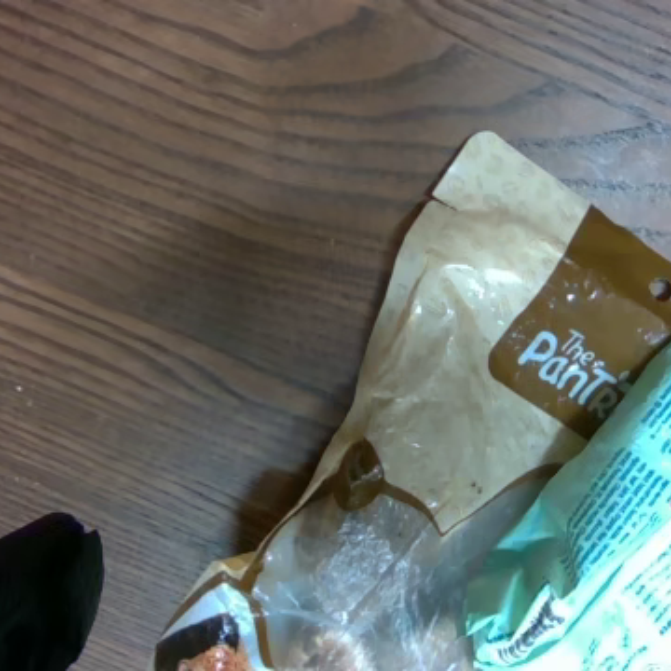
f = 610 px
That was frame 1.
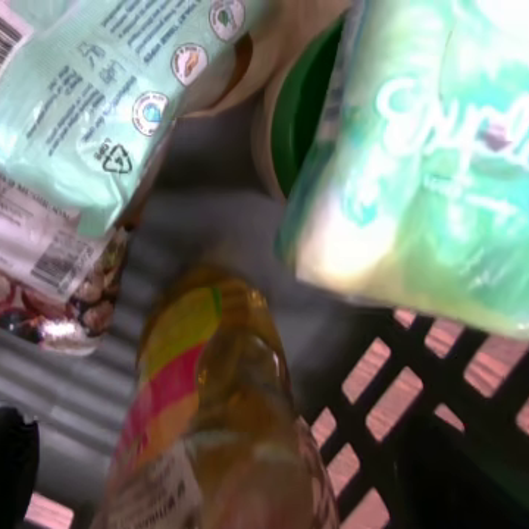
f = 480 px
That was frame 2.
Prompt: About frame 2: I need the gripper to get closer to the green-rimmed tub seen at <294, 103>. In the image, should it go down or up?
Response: up

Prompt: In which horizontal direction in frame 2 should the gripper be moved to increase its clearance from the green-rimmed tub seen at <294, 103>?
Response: left

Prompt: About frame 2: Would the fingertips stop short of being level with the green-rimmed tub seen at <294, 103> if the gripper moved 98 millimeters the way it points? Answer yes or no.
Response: No.

